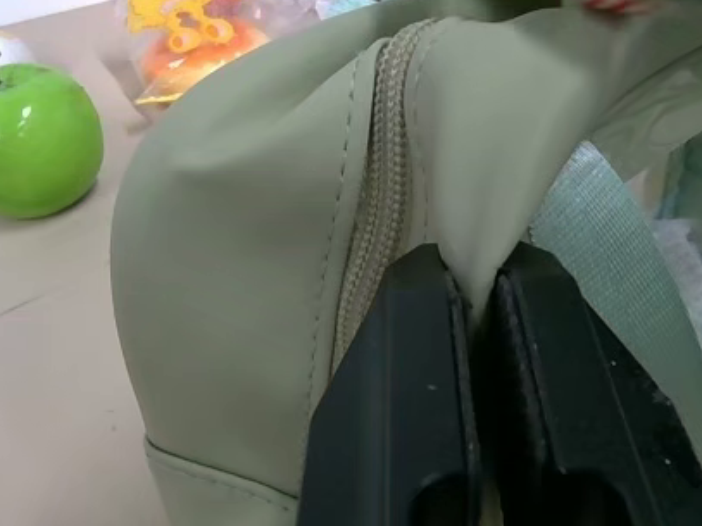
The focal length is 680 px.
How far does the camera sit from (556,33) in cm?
10.0

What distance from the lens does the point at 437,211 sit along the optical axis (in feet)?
0.31

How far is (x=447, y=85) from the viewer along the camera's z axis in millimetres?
99

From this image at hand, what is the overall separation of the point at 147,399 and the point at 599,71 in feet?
0.33

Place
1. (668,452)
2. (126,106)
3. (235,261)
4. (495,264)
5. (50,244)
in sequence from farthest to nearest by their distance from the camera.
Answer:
(126,106) > (50,244) > (235,261) > (495,264) > (668,452)

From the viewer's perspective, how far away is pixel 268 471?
0.420ft

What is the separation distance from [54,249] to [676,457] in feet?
1.04

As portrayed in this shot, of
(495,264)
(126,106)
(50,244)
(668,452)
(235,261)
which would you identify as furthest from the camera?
(126,106)

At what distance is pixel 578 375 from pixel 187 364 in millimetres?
81

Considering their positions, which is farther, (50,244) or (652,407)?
(50,244)

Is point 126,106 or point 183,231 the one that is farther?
point 126,106

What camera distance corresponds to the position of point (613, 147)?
0.11 m

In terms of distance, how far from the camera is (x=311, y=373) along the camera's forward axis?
0.12m

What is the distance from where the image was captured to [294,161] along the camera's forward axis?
0.353ft

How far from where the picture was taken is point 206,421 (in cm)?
13.0

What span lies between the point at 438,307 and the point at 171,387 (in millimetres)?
75

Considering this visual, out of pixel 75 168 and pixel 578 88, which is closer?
pixel 578 88

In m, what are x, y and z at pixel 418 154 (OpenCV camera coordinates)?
(0.010, -0.016, 0.100)

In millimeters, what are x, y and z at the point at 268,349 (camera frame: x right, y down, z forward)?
(-14, 15, 118)

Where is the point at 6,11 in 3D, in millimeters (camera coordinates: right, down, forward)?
(-301, -221, 599)

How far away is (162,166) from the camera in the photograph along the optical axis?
0.12 meters

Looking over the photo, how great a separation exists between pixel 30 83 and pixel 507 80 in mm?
290
